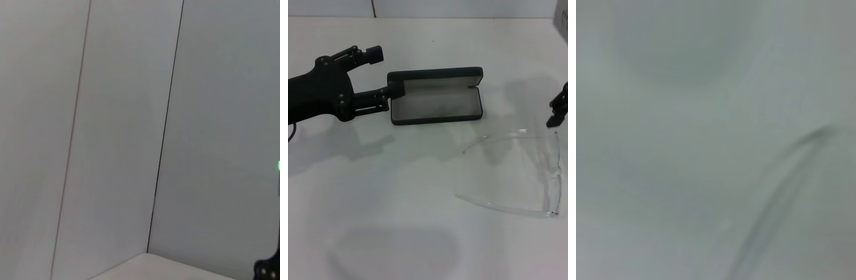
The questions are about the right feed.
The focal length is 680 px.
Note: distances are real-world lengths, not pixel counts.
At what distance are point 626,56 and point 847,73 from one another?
10.8cm

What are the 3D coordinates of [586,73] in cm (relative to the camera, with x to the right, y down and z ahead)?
(-6.2, -3.2, 33.3)

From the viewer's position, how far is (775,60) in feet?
1.111

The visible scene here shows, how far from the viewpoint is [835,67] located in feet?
1.112

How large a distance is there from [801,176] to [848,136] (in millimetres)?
30

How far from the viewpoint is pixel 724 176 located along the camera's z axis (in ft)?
1.059

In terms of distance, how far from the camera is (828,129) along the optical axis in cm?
33.1

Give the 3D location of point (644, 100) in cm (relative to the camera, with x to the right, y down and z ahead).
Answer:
(-3.4, -1.9, 33.0)

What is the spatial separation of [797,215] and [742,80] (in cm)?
7.0

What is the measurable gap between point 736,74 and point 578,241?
0.358 ft

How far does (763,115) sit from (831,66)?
0.042 metres

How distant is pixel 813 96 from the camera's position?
33.5 cm

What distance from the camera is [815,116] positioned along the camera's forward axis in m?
0.332

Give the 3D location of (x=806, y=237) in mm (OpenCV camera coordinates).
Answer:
(42, 45, 317)

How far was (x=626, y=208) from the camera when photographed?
0.317 meters

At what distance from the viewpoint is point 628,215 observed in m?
0.316

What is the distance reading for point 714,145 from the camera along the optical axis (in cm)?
32.6
